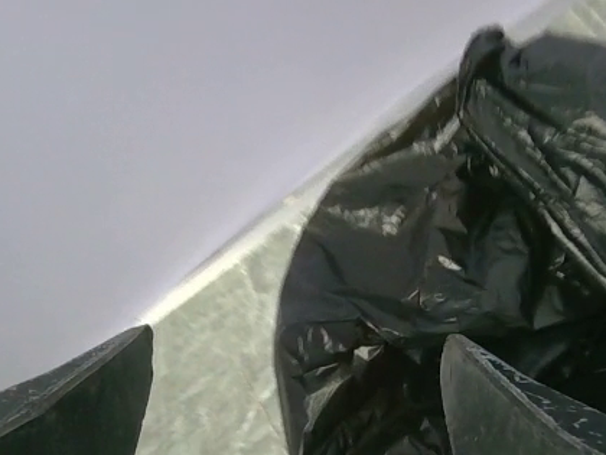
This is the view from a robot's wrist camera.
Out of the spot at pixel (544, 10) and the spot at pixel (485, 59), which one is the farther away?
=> the spot at pixel (544, 10)
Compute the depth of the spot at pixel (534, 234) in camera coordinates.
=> about 22.4 cm
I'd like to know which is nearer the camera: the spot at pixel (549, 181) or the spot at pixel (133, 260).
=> the spot at pixel (549, 181)
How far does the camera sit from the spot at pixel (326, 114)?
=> about 63.8 cm
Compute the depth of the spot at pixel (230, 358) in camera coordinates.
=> about 56.3 cm
